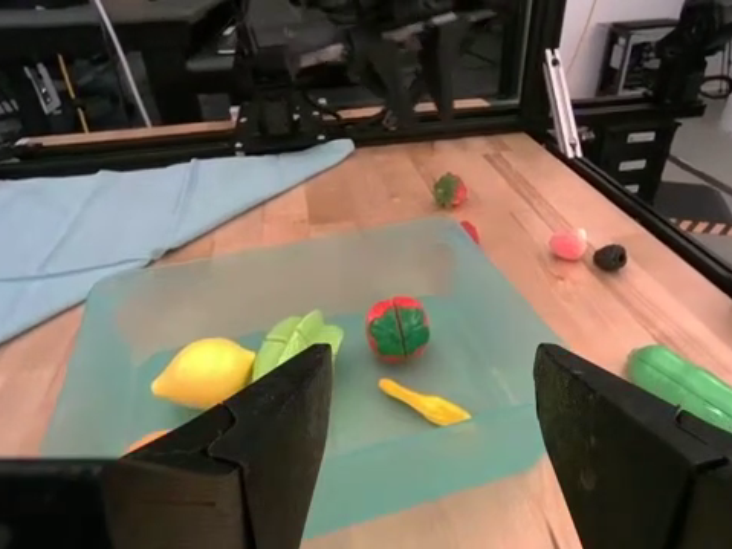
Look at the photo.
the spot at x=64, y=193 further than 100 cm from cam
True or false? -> False
